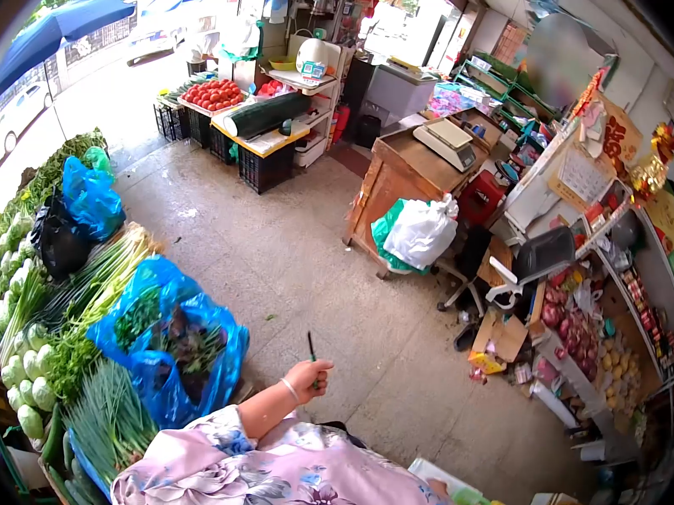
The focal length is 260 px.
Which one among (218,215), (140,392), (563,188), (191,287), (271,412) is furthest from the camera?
(218,215)

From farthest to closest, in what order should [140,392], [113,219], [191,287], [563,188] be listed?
[563,188]
[113,219]
[191,287]
[140,392]

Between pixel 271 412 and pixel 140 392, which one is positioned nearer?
pixel 271 412

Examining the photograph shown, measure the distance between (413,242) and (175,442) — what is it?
115.6 cm

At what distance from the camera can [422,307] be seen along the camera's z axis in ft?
5.278

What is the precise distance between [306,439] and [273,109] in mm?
1767

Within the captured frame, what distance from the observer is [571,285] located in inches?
40.58

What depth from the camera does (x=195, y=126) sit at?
6.164 feet

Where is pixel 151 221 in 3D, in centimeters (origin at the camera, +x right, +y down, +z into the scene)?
(-140.6, -25.4, 158.9)

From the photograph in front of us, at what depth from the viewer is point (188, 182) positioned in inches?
71.83

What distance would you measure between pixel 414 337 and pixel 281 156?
148.8 centimetres

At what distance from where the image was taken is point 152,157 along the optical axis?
193.5 cm

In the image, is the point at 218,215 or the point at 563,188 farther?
the point at 218,215

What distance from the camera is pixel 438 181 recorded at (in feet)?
3.600

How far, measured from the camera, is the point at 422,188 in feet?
3.632

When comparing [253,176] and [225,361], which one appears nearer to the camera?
[225,361]

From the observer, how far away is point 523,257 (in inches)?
56.92

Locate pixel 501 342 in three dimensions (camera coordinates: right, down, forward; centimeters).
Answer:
(103.1, 55.1, 131.3)

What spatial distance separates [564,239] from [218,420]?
5.792ft

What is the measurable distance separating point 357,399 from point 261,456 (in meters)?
1.140

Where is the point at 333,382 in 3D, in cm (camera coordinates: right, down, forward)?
(-1.8, 68.6, 124.8)

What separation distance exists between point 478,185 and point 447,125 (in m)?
0.912

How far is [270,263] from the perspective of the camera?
1.574 m
